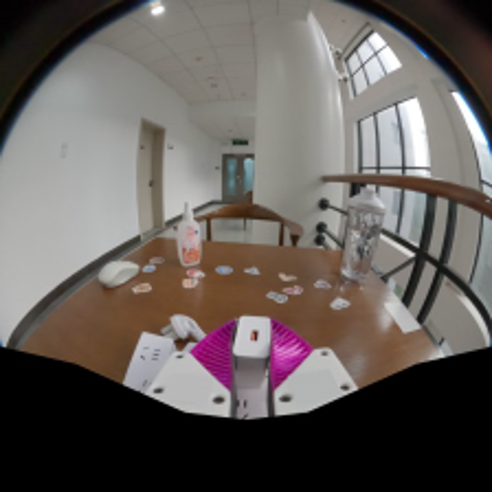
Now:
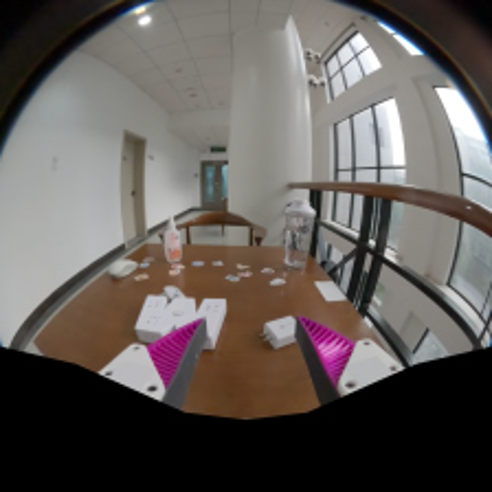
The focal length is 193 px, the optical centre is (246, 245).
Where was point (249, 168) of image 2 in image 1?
[278, 157]
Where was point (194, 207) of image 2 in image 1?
[214, 200]
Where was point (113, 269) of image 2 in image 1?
[104, 273]
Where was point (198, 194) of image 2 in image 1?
[220, 187]
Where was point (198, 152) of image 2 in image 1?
[220, 145]
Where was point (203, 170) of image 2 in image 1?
[224, 163]
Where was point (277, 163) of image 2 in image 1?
[310, 153]
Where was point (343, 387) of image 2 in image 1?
on the gripper
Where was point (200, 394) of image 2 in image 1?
out of view
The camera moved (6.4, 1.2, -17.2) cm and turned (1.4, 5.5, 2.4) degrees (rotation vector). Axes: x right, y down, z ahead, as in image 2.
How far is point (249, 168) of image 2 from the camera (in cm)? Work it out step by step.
In image 1: (278, 157)
Lens distortion: too large to triangulate
Depth by eye ~ 157.8 cm
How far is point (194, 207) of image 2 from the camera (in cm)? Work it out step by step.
In image 1: (214, 200)
Lens distortion: small
Without the rotation = (214, 200) rotated by (-1.4, -5.5, -2.4) degrees = (193, 206)
Parallax in x = 193 - 194 = -1 px, too small to triangulate
Depth by eye ~ 723.1 cm
